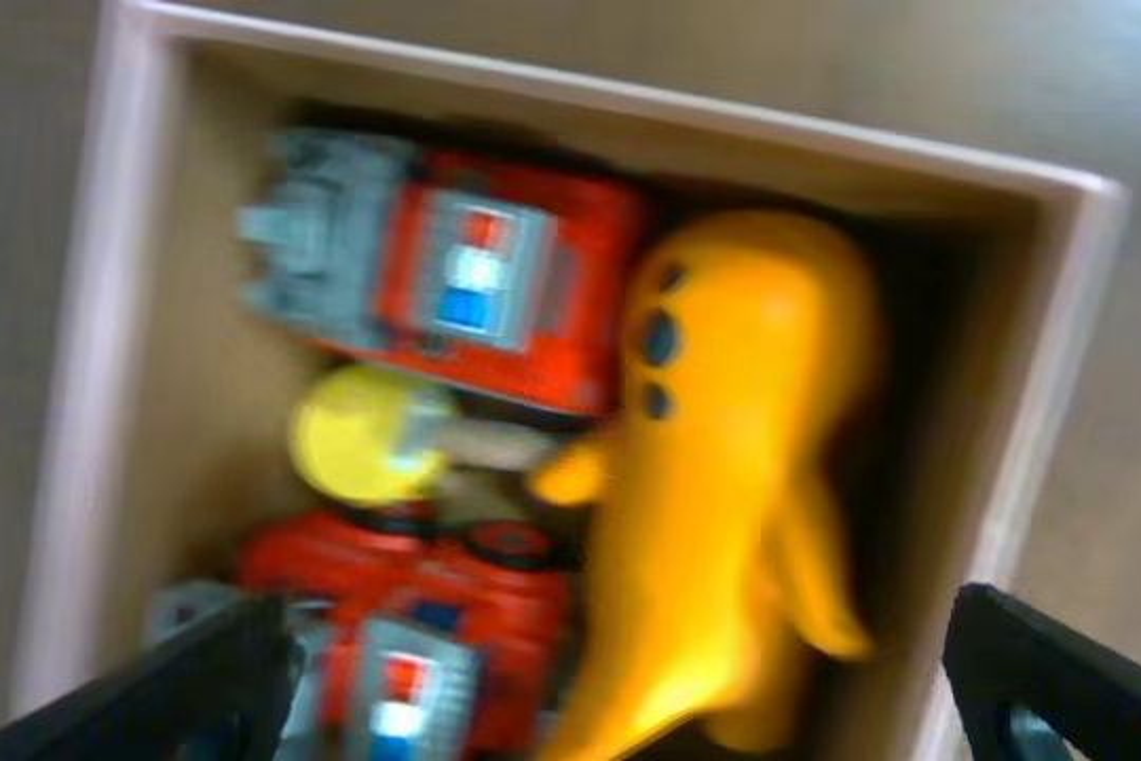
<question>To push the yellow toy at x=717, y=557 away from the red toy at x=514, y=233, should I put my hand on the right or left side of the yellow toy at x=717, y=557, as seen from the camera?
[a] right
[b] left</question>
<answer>b</answer>
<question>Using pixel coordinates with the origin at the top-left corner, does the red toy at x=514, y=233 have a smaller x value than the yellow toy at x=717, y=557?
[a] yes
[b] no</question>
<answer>a</answer>
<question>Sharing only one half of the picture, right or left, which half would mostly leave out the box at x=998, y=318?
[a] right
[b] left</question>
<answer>b</answer>
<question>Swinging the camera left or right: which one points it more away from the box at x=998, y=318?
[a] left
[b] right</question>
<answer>a</answer>
